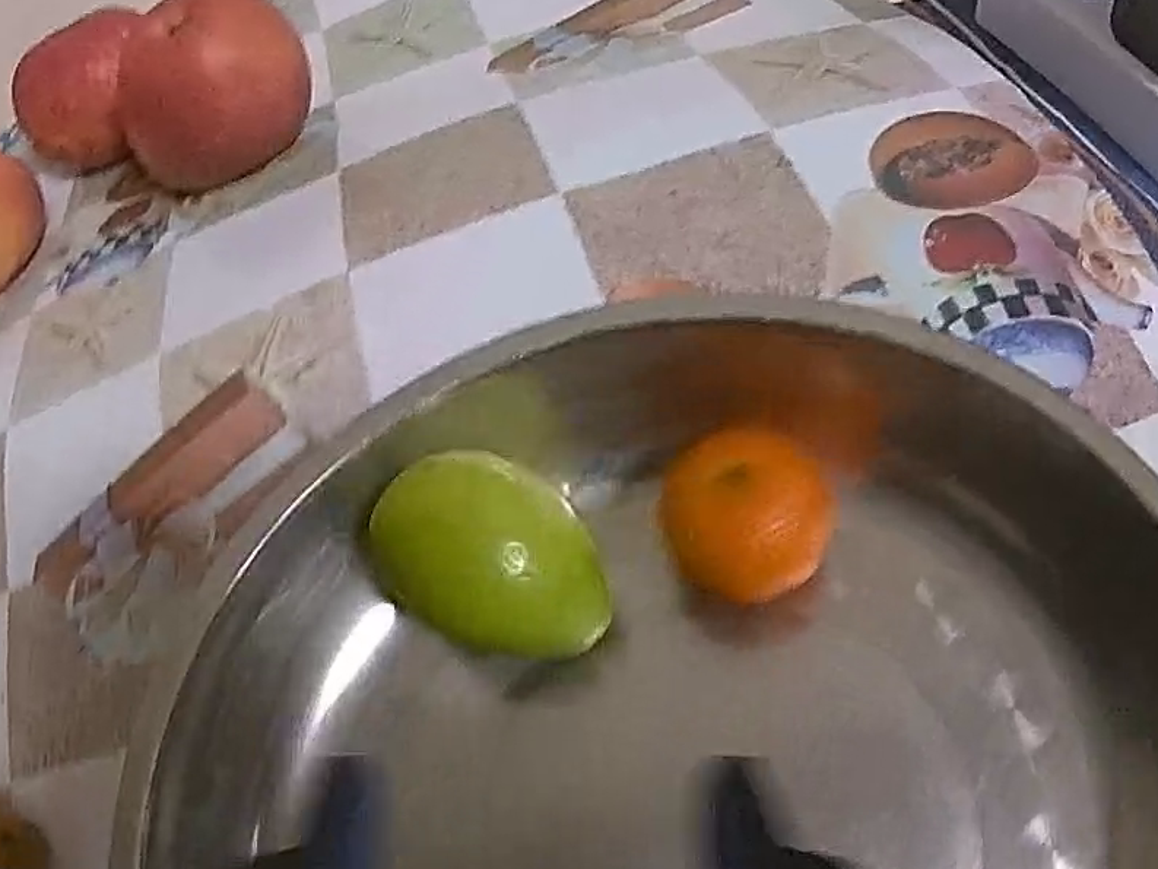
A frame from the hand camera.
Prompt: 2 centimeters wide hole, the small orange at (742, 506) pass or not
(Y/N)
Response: N

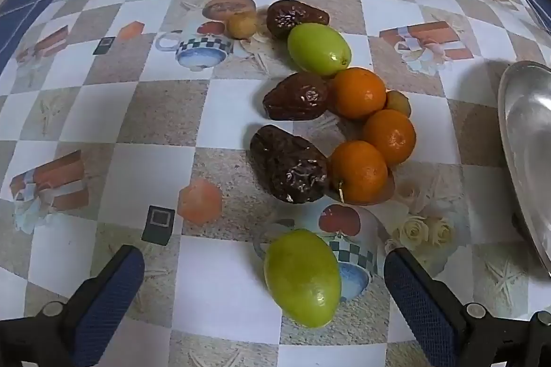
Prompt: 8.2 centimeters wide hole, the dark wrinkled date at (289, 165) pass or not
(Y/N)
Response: Y

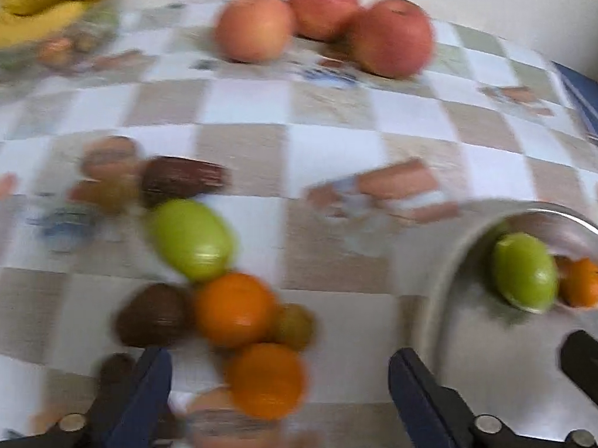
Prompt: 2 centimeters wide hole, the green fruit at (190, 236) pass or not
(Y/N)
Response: N

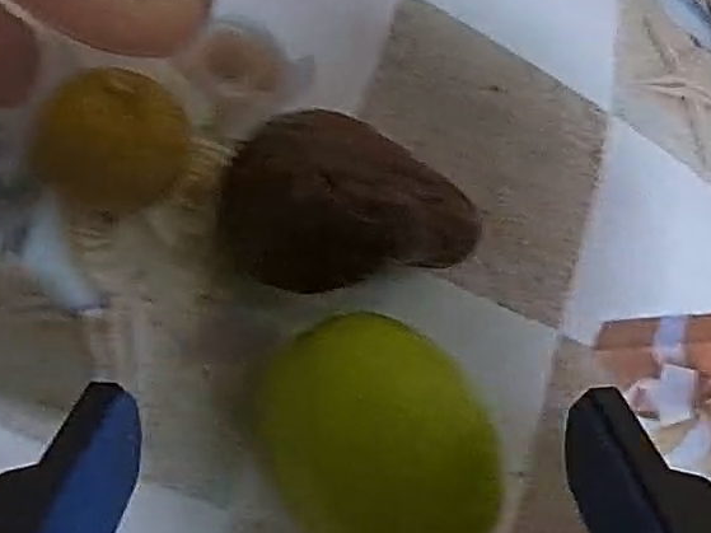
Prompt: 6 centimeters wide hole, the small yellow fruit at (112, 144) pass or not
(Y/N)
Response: Y

